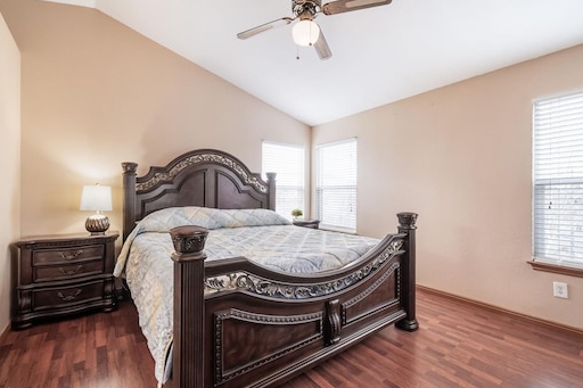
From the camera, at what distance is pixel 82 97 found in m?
3.00

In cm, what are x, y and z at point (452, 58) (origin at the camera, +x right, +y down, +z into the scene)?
(158, -133, 270)

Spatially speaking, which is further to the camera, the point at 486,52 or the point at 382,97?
the point at 382,97

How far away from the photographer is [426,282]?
3.36 m

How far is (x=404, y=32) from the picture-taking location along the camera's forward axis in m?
2.47

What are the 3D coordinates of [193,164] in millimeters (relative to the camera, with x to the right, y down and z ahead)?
(-1269, -381, 3589)

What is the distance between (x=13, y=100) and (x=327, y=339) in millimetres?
3331

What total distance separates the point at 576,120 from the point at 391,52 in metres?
1.68

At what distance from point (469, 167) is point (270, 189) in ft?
8.47

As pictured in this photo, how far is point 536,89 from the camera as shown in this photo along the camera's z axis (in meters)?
2.50

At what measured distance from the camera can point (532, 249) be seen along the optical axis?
253 centimetres

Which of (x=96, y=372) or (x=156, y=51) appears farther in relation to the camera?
(x=156, y=51)

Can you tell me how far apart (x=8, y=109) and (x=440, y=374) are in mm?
3892

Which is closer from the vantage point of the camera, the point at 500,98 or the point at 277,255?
the point at 277,255

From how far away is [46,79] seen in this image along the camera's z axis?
2825 millimetres

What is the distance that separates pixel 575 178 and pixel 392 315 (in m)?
1.94

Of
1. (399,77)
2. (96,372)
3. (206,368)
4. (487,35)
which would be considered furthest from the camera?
(399,77)

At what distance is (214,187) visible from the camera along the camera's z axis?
373 centimetres

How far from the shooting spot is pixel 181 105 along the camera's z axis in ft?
11.9

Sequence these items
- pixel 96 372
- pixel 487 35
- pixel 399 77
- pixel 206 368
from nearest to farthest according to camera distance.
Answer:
pixel 206 368
pixel 96 372
pixel 487 35
pixel 399 77

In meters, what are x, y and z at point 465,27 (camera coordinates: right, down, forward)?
(1.45, -1.39, 2.30)

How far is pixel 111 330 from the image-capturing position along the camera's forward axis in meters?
2.40

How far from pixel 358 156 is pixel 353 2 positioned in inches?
101
